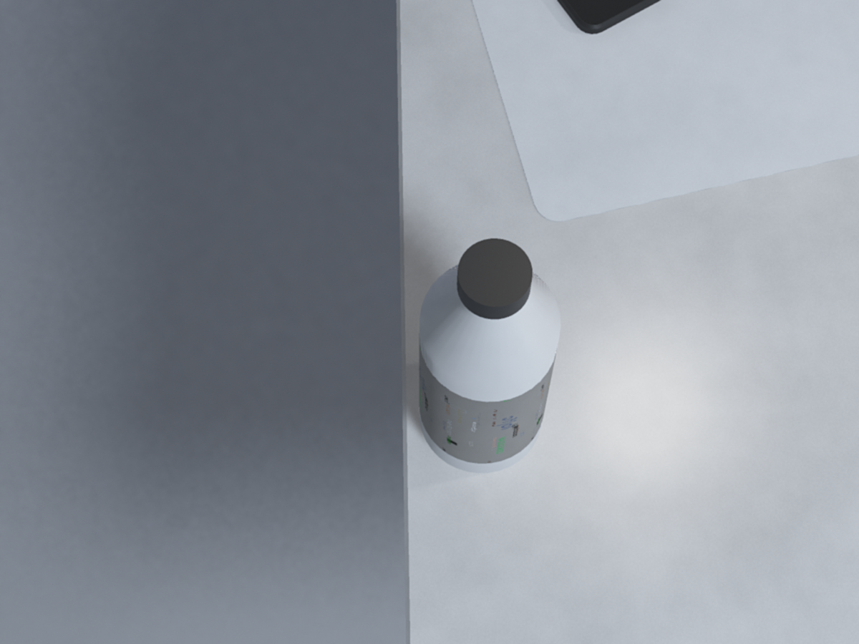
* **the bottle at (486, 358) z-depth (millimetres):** 711
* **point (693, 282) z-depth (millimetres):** 869
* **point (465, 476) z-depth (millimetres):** 829
